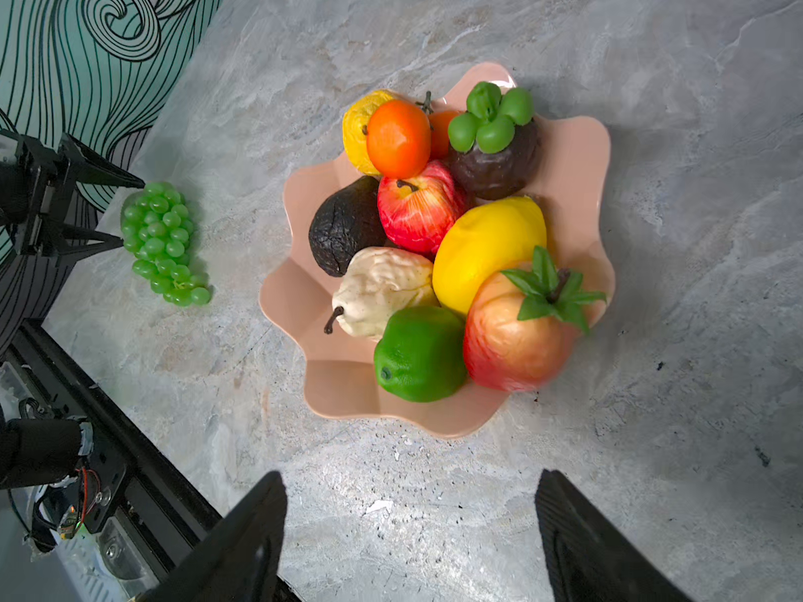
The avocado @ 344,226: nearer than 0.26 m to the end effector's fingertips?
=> yes
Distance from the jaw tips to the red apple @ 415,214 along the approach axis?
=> 16.3 cm
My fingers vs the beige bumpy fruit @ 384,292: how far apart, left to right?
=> left by 1.3 cm
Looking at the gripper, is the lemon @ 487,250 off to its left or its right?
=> right
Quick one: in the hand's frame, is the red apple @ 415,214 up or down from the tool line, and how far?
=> up by 3.1 cm
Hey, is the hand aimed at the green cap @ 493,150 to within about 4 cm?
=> no
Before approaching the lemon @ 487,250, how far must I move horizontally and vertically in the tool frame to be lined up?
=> right by 4.7 cm, then up by 2.2 cm
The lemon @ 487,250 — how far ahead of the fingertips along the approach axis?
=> 12.2 cm
